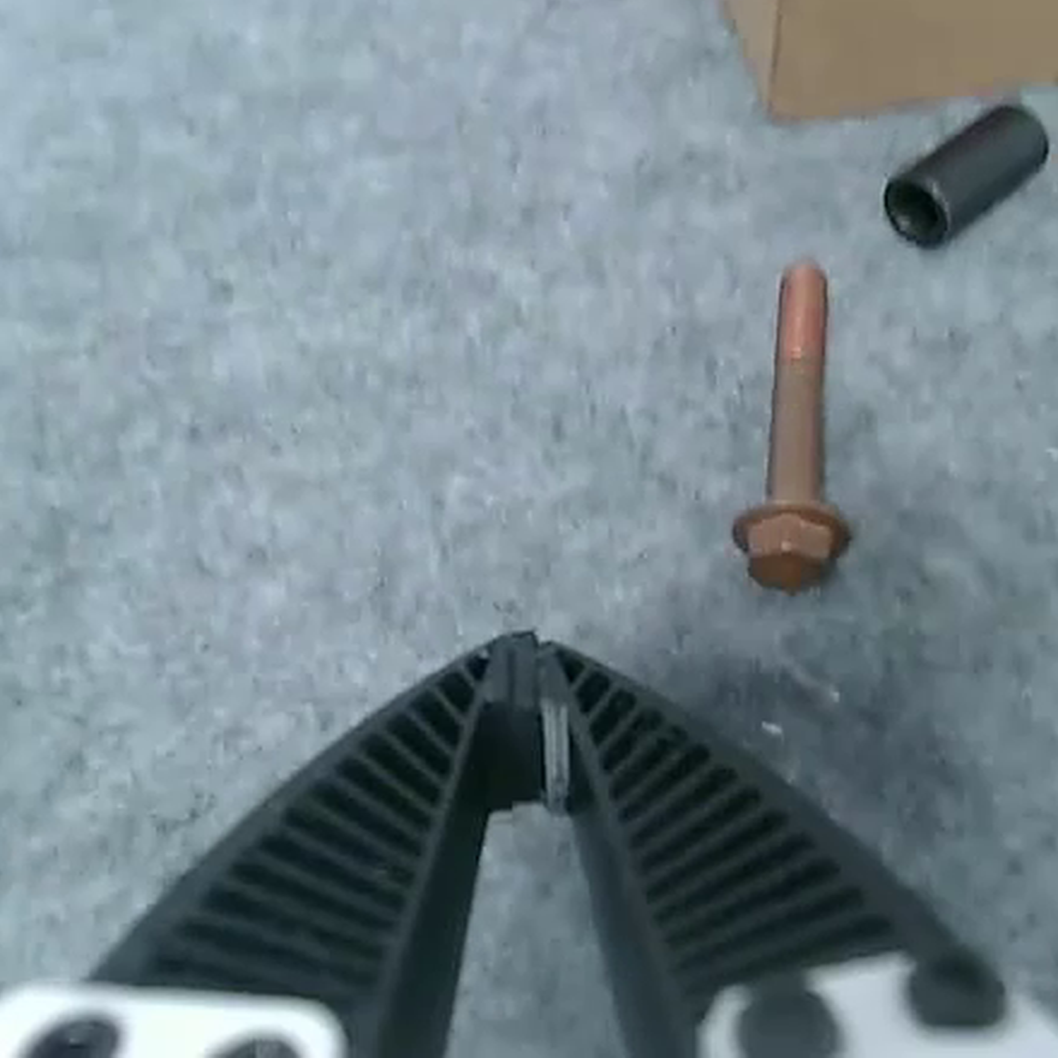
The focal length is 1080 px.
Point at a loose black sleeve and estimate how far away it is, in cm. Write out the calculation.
Pixel: (965, 174)
Endpoints: (892, 228), (1040, 126)
Apparent span = sqrt((1040 - 892)^2 + (228 - 126)^2) = 180 px
True span: about 3.8 cm
Distance from the camera = focal length * true span / apparent span = 1080 * 3.8 / 180 = 22.8 cm
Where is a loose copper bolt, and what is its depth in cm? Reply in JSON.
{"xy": [794, 431], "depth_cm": 20.4}
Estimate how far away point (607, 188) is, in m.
0.254
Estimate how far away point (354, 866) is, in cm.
8.7
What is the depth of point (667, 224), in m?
0.247
